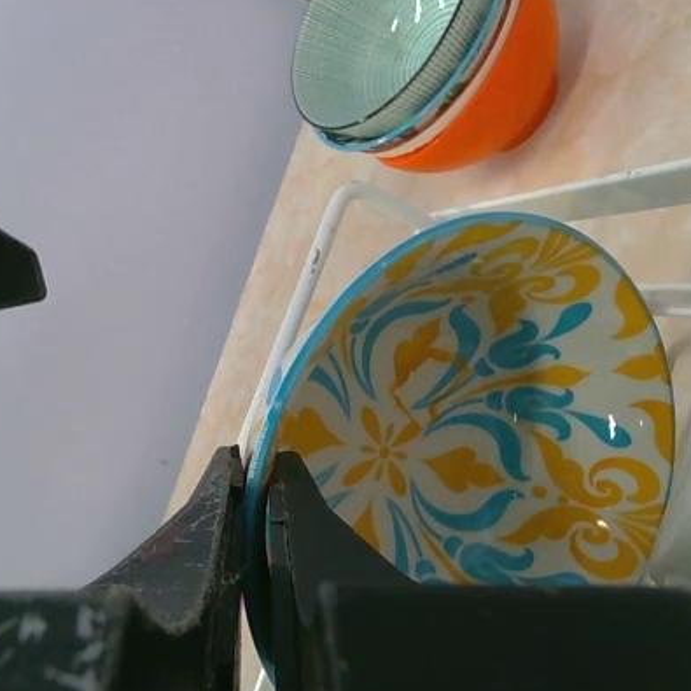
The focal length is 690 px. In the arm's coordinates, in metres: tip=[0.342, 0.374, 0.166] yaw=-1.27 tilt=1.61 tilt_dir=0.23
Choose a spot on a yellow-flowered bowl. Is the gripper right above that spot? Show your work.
Yellow-flowered bowl: pixel (474, 408)
Going straight down, the gripper lands at: (556, 577)
Offset right in the picture ~ 0.012 m (measured parallel to the ground, though from here the point appears left of the landing spot)
Offset up in the picture ~ 0.038 m
Picture right, in the arm's axes = (cos(yaw), sin(yaw)) = (cos(-1.27), sin(-1.27)) = (0.296, -0.955)
Picture up, in the arm's axes = (-sin(yaw), cos(yaw)) = (0.955, 0.296)
Move = offset right * picture right + offset up * picture up = 0.012 * (0.296, -0.955) + 0.038 * (0.955, 0.296) = (0.040, 0.000) m
Goal = tip + move = (0.342, 0.374) + (0.040, 0.000) = (0.382, 0.374) m
Length of the move = sqrt(0.040**2 + 0.000**2) = 0.040 m
Lined up (within 0.02 m)? 0.040 >= 0.02, so no
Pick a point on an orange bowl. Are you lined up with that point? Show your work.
Orange bowl: pixel (513, 102)
Going straight down, the gripper lands at: (556, 577)
Offset right in the picture ~ 0.049 m (measured parallel to the ground, though from here the point appears left of the landing spot)
Offset up in the picture ~ 0.211 m
Picture right, in the arm's axes = (cos(yaw), sin(yaw)) = (cos(-1.27), sin(-1.27)) = (0.296, -0.955)
Picture up, in the arm's axes = (-sin(yaw), cos(yaw)) = (0.955, 0.296)
Move = offset right * picture right + offset up * picture up = 0.049 * (0.296, -0.955) + 0.211 * (0.955, 0.296) = (0.216, 0.016) m
Goal = tip + move = (0.342, 0.374) + (0.216, 0.016) = (0.558, 0.390) m
Length of the move = sqrt(0.216**2 + 0.016**2) = 0.217 m
Lined up (within 0.02 m)? 0.217 >= 0.02, so no
